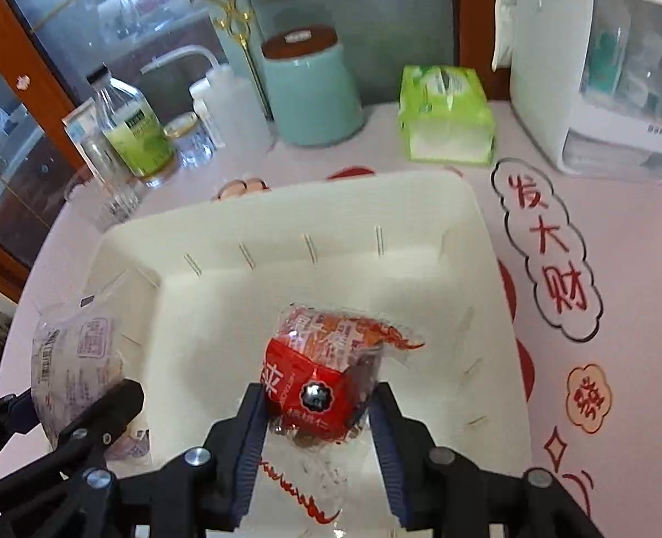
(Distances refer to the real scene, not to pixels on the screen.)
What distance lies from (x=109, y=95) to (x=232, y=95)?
6.74 inches

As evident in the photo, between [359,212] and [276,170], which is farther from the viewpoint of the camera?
[276,170]

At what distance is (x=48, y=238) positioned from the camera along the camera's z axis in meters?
0.46

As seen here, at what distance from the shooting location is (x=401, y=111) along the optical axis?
0.36 meters

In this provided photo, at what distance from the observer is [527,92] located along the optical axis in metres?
0.32

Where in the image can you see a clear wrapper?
[322,383]

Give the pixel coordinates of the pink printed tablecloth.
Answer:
(620, 366)

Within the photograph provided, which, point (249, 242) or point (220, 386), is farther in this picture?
point (249, 242)

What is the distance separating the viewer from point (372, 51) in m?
0.41

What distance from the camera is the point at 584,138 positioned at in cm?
26.9

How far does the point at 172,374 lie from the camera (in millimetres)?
273

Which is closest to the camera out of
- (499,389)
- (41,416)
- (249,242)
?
(41,416)

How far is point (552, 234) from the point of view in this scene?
0.28m

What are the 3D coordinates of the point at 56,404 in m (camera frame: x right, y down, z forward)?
(-0.126, 0.058, 0.107)

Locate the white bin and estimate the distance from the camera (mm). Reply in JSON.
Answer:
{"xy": [427, 211], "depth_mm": 255}

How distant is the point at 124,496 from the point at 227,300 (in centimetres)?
25.2

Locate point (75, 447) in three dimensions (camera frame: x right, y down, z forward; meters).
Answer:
(-0.094, 0.063, 0.084)

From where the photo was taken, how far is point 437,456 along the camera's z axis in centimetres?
7.1

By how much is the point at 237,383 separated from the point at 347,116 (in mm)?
320

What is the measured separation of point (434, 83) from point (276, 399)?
0.37 metres
